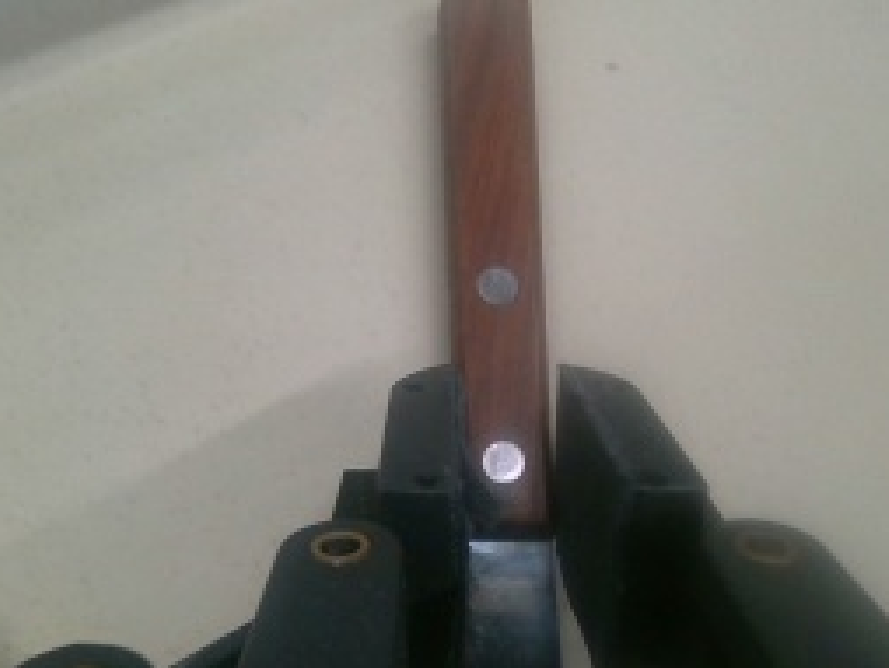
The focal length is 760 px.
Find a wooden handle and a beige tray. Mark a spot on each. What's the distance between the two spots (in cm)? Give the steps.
Wooden handle: pixel (509, 134), depth ≈ 10.5 cm
Beige tray: pixel (68, 264), depth ≈ 11.4 cm
Difference in the image plane ≈ 6.8 cm
Depth difference = 11.4 - 10.5 = 0.9 cm
Distance = √(difference in the image plane² + depth difference²) = √(6.8² + 0.9²) = 6.9 cm
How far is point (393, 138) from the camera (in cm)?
13.3
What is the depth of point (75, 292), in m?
0.113
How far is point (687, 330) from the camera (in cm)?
13.4
